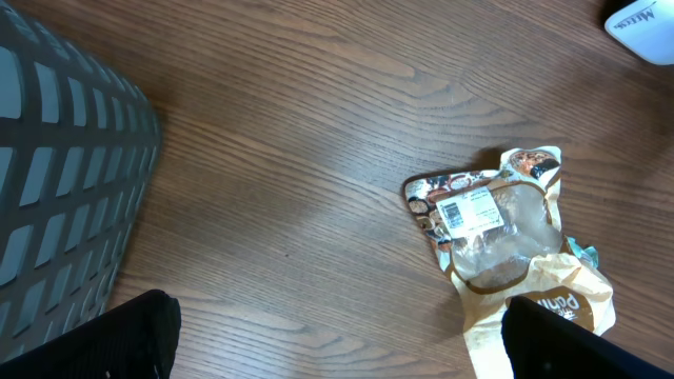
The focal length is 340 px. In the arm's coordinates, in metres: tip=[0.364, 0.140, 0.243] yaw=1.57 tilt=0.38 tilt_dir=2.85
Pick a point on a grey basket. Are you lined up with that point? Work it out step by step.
Grey basket: at (80, 135)
Spot straight below the gripper: (310, 200)
Offset right in the image ≈ -0.115 m
Offset up in the image ≈ 0.053 m
Image right, in the arm's axes = (cos(yaw), sin(yaw)) = (cos(1.57), sin(1.57)) = (0.001, 1.000)
Image up, in the arm's axes = (-sin(yaw), cos(yaw)) = (-1.000, 0.001)
Move = offset right × image right + offset up × image up = -0.115 × (0.001, 1.000) + 0.053 × (-1.000, 0.001) = (-0.053, -0.115) m
New position = tip + move = (0.364, 0.140) + (-0.053, -0.115) = (0.311, 0.025) m
Distance to move = √((-0.053)² + (-0.115)²) = 0.127 m
Lined up (within 0.02 m)? 0.127 ≥ 0.02, so no
